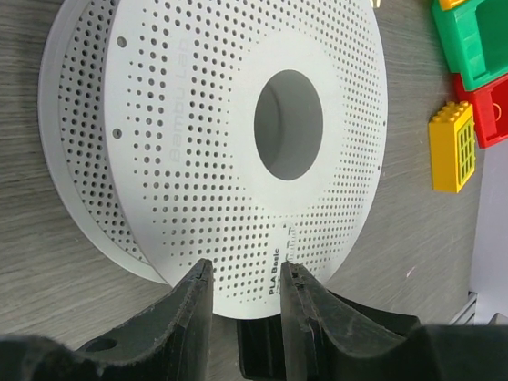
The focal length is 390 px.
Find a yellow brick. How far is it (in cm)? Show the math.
Position in the image: (451, 126)
Edges: (449, 102), (455, 192)
Size in the image = sqrt((455 - 449)^2 + (192 - 102)^2) = 90 px
True size: about 11.4 cm
Depth = focal length * true size / size in the image = 390 * 11.4 / 90 = 49.4 cm
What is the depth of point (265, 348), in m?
0.25
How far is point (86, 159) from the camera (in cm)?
19.0
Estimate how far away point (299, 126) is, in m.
0.22
